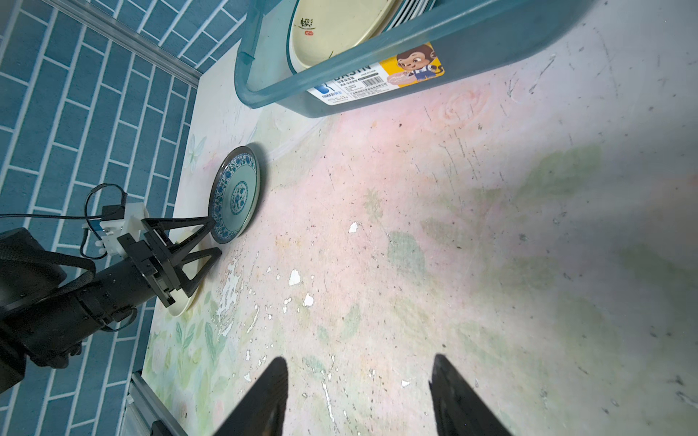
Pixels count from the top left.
Query: Where's the teal floral plate at (235, 194) relative to the claw, left or right?
Result: left
Query: Is the robot's tool lined up with the plastic bin at (377, 56), allowing 2 inches of error? (yes/no)
Result: No
